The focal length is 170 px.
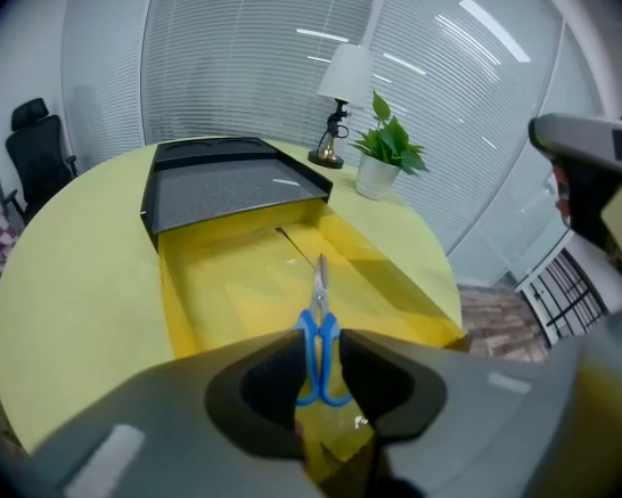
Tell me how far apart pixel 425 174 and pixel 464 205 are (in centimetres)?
38.3

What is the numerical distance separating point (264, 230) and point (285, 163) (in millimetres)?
129

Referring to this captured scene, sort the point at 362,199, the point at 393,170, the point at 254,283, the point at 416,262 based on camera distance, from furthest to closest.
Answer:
the point at 362,199 → the point at 393,170 → the point at 416,262 → the point at 254,283

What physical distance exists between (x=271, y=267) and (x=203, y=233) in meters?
0.084

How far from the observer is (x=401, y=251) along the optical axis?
283mm

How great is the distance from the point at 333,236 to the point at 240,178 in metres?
0.147

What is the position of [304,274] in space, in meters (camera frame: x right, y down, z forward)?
(-0.007, 0.029, 0.196)

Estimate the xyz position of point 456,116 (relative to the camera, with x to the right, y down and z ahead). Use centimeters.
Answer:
(70.4, -64.4, 54.5)

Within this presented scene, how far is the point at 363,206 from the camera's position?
1.233ft

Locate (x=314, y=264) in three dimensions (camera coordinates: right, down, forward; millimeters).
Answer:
(5, 19, 207)

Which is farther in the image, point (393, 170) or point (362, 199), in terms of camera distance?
point (362, 199)

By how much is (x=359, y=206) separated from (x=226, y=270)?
30.1cm

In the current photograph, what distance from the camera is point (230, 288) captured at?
0.165 meters

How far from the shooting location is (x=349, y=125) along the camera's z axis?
0.658m

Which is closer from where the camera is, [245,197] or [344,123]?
[245,197]

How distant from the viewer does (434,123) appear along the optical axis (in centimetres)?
59.4

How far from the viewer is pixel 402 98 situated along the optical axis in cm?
54.5

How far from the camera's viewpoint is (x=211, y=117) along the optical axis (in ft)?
2.082

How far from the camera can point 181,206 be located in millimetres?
150

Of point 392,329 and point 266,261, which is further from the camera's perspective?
point 266,261

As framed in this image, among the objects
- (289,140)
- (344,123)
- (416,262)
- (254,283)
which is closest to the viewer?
(254,283)

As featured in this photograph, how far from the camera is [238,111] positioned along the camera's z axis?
0.624 meters

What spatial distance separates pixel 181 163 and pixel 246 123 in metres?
0.659
